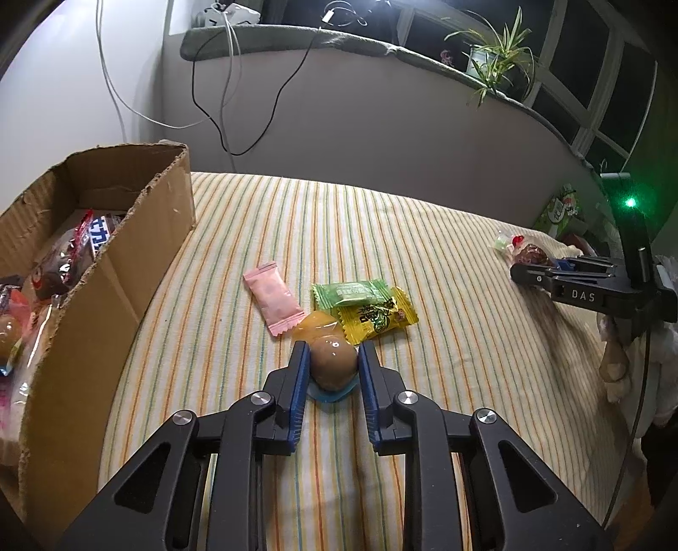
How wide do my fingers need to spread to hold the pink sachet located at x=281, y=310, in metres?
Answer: 0.02 metres.
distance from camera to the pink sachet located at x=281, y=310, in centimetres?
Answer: 15 centimetres.
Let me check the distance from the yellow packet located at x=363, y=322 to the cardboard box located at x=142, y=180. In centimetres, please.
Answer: 20 centimetres.
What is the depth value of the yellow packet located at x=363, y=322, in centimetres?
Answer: 15 centimetres.
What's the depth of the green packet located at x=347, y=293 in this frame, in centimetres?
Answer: 16 centimetres.
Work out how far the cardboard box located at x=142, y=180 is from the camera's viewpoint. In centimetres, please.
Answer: 16 centimetres.
